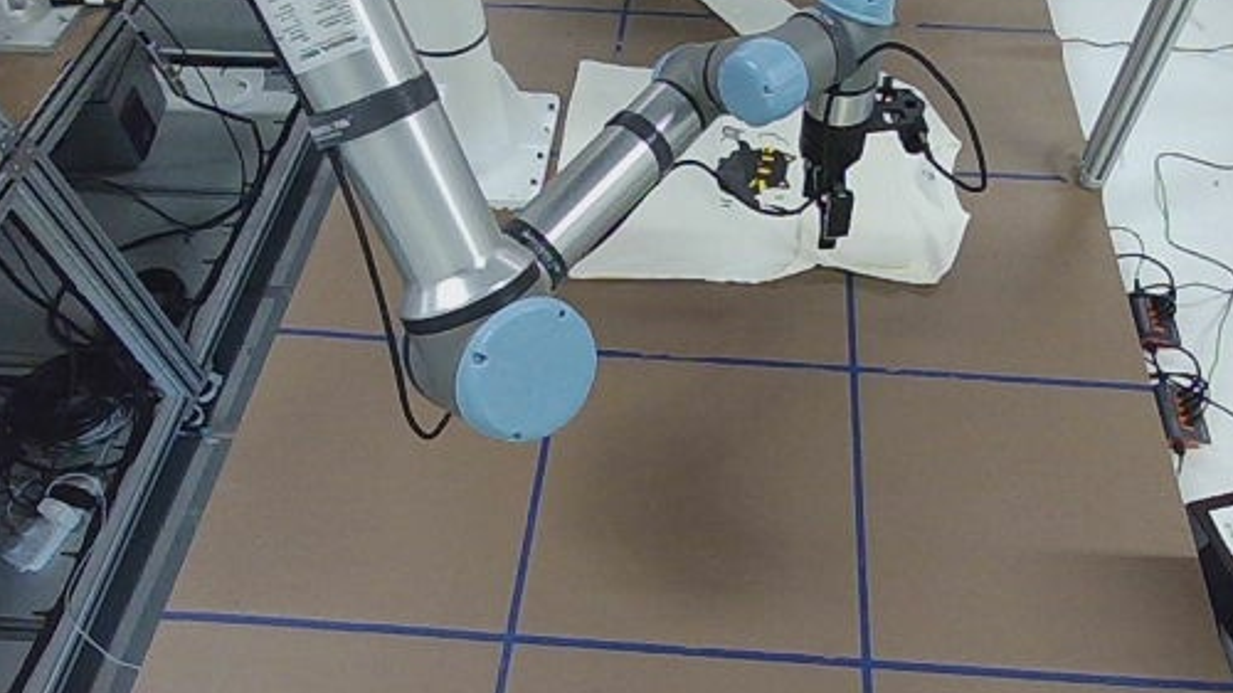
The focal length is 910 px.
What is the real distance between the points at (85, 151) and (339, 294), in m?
1.66
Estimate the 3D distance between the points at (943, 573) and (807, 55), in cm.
60.2
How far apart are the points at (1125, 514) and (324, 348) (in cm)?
106.5
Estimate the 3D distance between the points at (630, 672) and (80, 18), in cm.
163.3
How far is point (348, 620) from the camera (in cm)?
103.4
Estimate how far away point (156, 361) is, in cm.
200.4
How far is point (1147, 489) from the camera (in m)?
1.13
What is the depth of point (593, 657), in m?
1.01
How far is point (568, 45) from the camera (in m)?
1.65
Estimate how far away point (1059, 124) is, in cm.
152.3
